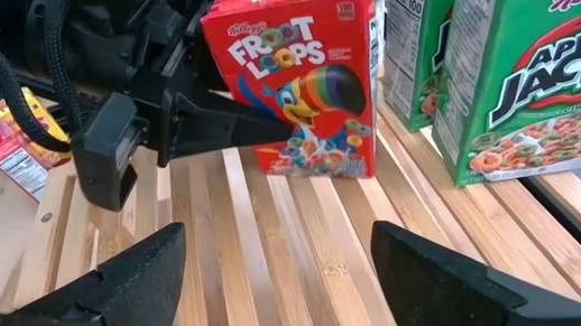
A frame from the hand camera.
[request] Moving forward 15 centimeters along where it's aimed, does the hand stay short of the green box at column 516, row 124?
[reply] no
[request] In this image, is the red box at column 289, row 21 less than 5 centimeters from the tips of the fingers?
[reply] no
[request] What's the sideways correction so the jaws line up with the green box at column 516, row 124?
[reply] right: 11.9 centimeters
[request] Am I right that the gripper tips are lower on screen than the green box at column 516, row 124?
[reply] yes
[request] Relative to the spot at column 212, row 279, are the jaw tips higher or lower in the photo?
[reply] higher
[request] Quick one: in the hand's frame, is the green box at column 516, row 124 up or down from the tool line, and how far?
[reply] up: 1.7 centimeters
